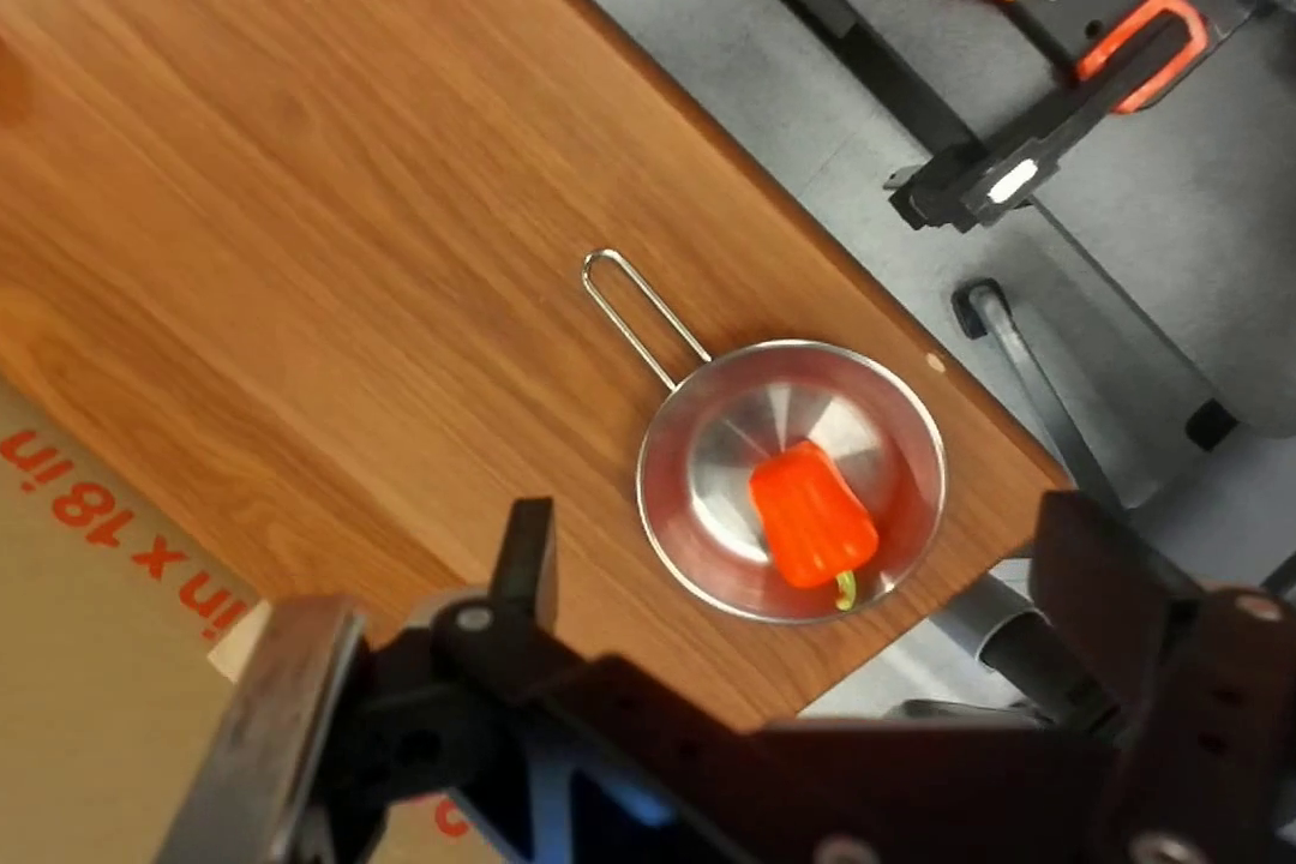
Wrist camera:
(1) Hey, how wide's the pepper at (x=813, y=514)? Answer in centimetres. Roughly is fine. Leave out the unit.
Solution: 5
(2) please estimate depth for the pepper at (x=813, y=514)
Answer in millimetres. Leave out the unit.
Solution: 387
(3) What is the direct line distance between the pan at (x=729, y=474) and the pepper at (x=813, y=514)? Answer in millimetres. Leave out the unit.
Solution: 52
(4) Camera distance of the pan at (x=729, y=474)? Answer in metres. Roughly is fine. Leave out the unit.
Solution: 0.42
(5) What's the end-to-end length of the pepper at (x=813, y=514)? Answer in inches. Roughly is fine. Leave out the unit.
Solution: 3
